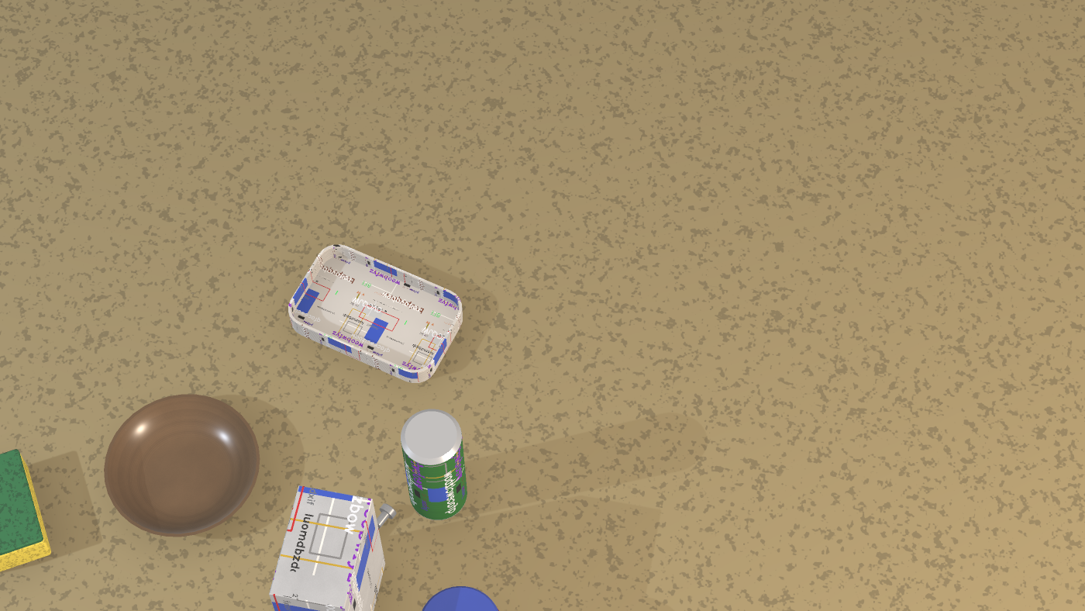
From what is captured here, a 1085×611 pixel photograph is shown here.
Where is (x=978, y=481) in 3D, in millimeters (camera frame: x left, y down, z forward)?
(-403, 163, 1881)

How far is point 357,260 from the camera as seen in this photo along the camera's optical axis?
6.518 ft

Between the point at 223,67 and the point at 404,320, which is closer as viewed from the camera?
the point at 404,320

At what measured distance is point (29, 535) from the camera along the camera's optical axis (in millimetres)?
1818

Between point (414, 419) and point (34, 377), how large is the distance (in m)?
0.410

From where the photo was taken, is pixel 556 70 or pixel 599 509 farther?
pixel 556 70

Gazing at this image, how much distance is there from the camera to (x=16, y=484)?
1.841m

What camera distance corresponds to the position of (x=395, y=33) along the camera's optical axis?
6.963ft

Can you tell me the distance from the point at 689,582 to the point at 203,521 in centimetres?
44.5

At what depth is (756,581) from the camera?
1.836m

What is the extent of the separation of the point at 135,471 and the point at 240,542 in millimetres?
122

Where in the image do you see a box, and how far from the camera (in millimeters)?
[328,554], 1687 millimeters

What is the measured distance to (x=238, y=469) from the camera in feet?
6.170

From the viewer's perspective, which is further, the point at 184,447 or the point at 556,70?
the point at 556,70

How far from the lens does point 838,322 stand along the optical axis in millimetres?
1960

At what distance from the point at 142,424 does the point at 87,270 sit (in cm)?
19.0

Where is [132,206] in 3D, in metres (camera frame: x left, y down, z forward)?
(0.407, -0.098, 2.025)

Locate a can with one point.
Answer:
[434,464]

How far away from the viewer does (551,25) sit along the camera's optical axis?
2.127 metres
